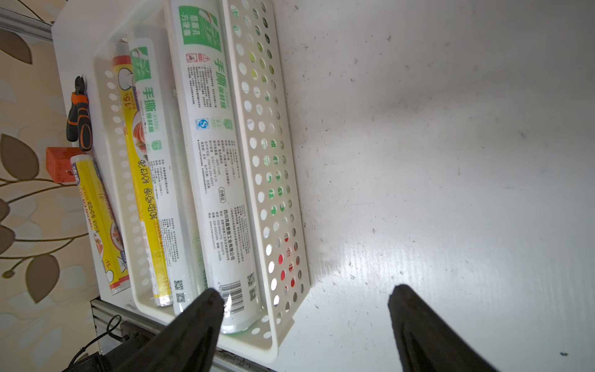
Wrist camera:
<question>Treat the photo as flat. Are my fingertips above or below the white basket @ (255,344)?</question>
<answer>above</answer>
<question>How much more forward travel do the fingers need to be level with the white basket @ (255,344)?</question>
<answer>4.4 cm</answer>
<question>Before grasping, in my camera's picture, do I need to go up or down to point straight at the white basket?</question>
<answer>down</answer>
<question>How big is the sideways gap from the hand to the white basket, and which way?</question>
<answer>left 4.0 cm</answer>
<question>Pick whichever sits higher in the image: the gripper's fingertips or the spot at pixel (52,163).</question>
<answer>the spot at pixel (52,163)</answer>
